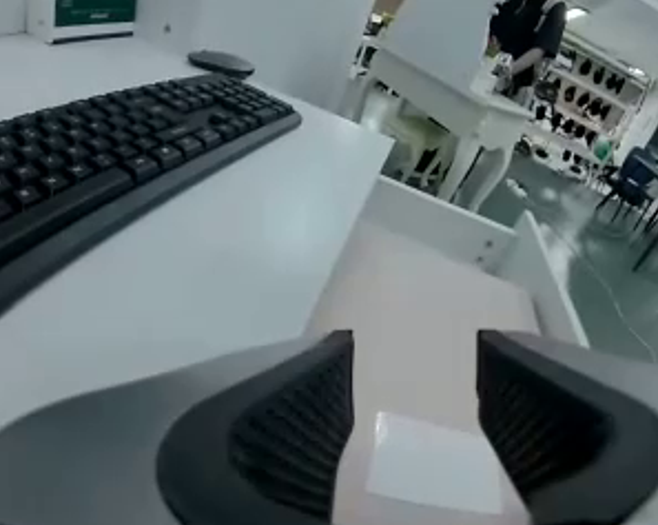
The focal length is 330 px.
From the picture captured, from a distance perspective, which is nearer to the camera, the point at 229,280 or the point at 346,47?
the point at 229,280

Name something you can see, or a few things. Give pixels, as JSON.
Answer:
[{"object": "label", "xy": [428, 468]}]

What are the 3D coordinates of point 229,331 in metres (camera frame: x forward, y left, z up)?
(0.186, 0.053, -0.037)

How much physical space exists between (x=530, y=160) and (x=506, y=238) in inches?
160.54

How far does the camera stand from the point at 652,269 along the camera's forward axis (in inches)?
87.46

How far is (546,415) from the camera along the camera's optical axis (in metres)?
0.077

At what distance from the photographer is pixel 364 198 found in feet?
1.054

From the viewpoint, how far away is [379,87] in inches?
73.99

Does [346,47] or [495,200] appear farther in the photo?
[495,200]

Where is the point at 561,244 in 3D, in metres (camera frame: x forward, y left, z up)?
(2.147, -1.728, 0.052)

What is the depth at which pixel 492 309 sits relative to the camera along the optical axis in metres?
0.350

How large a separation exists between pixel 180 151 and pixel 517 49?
6.422 ft

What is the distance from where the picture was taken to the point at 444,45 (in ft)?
4.050

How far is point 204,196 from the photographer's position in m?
0.255

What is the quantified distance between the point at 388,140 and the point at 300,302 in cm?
33.8

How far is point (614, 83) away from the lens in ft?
9.464

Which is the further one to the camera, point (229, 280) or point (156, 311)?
point (229, 280)

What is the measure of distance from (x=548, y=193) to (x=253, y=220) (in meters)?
3.531
